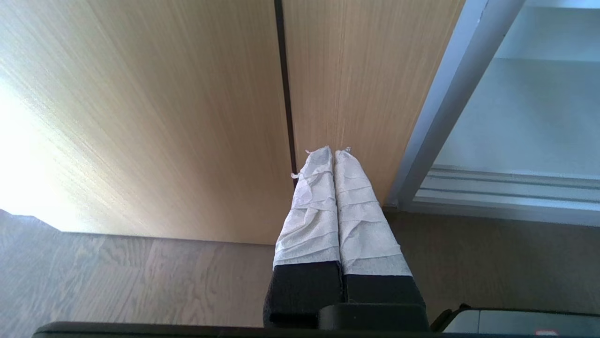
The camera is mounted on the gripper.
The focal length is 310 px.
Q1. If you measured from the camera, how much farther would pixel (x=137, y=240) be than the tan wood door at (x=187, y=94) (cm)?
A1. ~43.0 centimetres

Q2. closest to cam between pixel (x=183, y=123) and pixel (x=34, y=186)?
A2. pixel (x=183, y=123)

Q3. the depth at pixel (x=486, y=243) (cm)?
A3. ~75.9 centimetres

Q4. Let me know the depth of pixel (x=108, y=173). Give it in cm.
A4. ~52.6 centimetres

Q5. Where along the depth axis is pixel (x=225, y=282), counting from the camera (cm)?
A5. ~72.8 centimetres

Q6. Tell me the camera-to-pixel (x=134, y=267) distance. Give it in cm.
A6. ~75.2 centimetres

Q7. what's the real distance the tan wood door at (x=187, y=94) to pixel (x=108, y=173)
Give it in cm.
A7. ~27.7 centimetres

